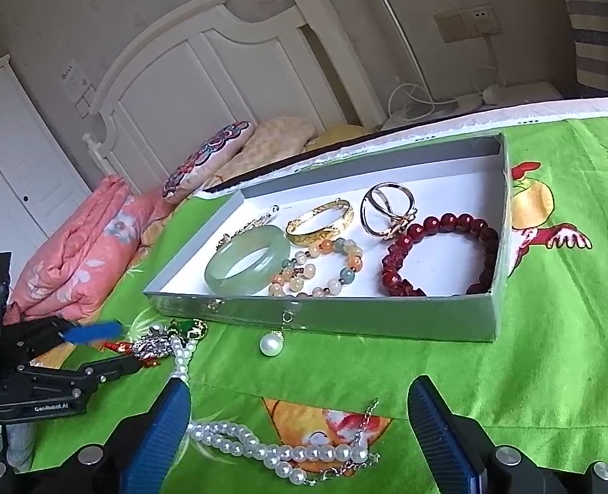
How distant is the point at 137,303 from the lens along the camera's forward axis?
384 mm

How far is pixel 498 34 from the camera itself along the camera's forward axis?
2.496ft

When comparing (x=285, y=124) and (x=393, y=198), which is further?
(x=285, y=124)

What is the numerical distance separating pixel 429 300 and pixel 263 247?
200 mm

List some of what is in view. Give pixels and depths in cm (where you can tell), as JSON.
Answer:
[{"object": "jade bangle", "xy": [248, 262]}, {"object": "silver ring", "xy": [385, 208]}, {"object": "pink folded quilt", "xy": [81, 257], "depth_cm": 102.2}, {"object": "grey jewelry tray", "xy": [326, 316], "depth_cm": 19.1}, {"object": "mixed bead bracelet", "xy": [320, 272]}, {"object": "pearl necklace", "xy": [285, 450]}]

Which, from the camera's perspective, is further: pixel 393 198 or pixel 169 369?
pixel 393 198

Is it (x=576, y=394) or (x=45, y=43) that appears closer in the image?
(x=576, y=394)

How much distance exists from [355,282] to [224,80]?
1199 millimetres

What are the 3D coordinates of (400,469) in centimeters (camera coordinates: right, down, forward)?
(3.9, 8.7, 11.9)

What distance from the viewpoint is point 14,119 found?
1685mm

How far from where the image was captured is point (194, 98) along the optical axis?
1298mm

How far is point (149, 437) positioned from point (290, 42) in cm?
117.1

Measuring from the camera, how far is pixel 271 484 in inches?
5.43

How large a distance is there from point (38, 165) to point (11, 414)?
236.1 centimetres

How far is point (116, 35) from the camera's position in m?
1.25

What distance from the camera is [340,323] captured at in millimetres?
190

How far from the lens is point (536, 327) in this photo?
13.9cm

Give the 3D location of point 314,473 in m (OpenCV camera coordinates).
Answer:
(0.005, 0.098, 0.135)
